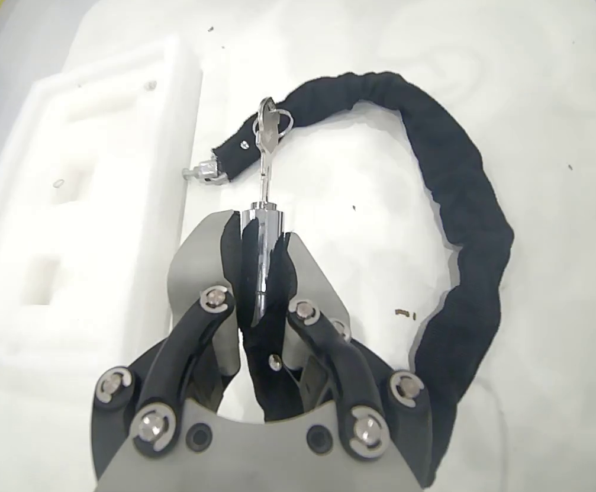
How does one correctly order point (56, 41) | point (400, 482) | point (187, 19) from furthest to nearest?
point (56, 41)
point (187, 19)
point (400, 482)

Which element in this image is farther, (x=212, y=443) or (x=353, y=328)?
(x=353, y=328)

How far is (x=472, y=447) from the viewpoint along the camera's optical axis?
15.3cm

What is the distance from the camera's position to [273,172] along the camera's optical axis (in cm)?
22.7

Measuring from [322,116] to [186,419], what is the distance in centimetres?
22.7

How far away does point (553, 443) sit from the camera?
14.7 centimetres

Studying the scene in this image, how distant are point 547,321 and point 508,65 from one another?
18.9 cm

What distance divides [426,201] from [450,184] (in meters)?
0.018

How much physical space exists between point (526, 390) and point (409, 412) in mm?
133

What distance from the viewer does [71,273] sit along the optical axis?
0.642ft

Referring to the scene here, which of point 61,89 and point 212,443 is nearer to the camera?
point 212,443

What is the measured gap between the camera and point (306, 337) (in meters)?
0.083

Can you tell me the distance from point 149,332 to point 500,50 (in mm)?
343

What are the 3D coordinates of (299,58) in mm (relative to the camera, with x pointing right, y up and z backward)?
(2, 178, -263)

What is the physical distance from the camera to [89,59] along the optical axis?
1.109 feet

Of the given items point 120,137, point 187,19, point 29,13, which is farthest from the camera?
point 29,13

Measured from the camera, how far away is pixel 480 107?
214 millimetres

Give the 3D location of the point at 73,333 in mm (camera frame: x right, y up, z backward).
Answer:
(-154, -61, -174)

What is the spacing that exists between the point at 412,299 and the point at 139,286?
0.177 metres

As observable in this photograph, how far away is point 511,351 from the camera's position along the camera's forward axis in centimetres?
16.4

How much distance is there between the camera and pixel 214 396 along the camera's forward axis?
0.084 m

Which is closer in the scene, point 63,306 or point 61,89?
point 63,306

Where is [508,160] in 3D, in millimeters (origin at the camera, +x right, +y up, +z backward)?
(140, 57, -199)
